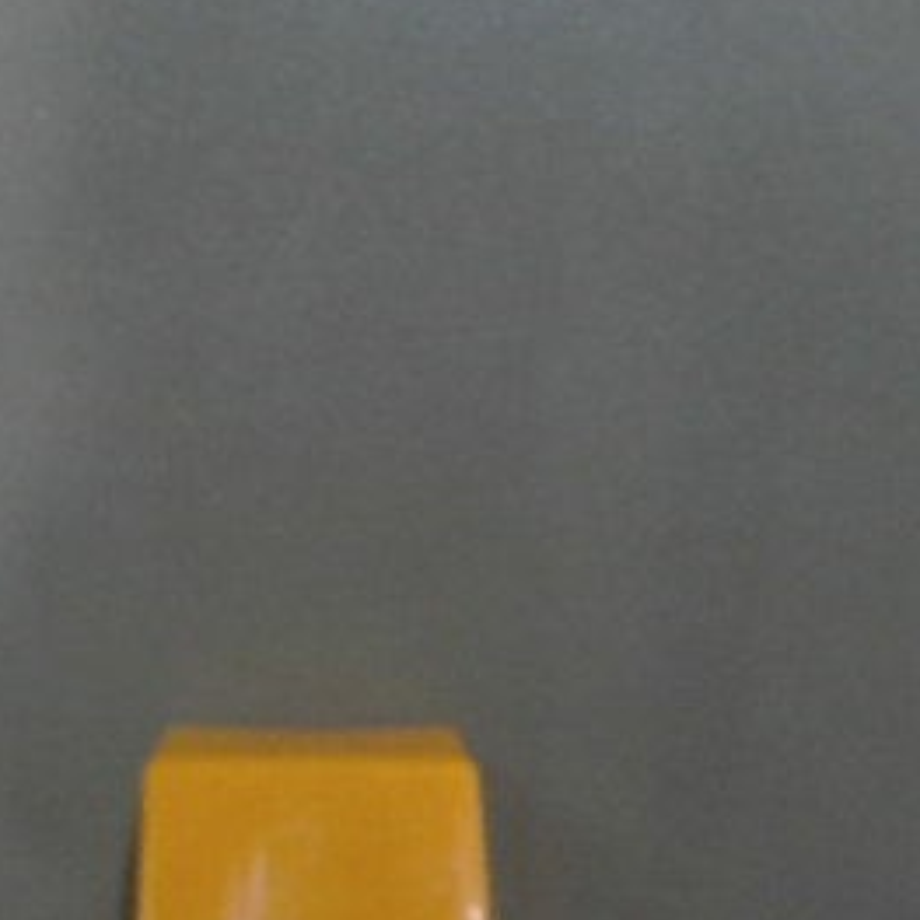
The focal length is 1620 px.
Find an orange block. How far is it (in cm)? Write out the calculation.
Position in the image: (313, 862)
Edges: (138, 914), (487, 914)
Span in the image = 487 − 138 = 349 px
Physical span ≈ 3.1 cm
Depth = focal length × physical span / span in the image = 1620 × 3.1 / 349 = 14.4 cm
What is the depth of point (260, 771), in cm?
14.8
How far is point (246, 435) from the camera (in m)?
0.174
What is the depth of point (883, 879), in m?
0.167
